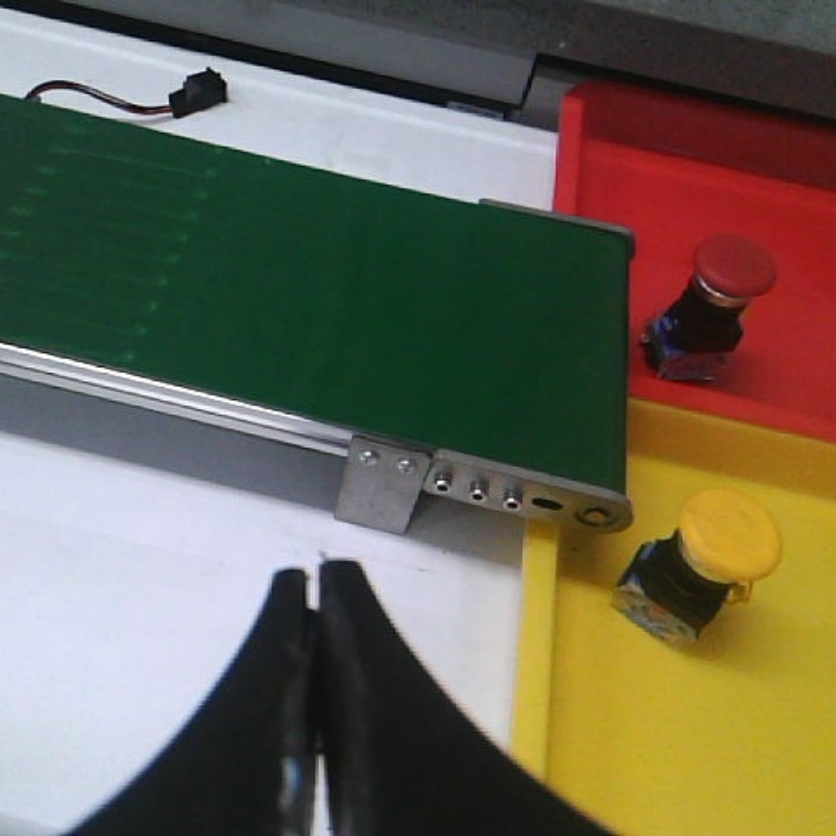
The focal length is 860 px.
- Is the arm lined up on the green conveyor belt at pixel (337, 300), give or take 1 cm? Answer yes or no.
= No
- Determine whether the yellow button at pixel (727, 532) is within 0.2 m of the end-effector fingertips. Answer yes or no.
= No
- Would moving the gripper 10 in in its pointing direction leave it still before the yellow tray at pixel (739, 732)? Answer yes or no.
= No
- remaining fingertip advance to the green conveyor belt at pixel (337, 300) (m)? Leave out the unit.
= 0.274
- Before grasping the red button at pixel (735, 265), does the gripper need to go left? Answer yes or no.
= No
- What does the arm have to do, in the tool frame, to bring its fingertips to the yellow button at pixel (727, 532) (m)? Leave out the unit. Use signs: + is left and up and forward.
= [-0.149, -0.087, 0.184]
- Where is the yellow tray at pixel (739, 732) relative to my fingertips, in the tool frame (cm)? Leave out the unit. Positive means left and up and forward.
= [-17.1, -18.0, 18.6]
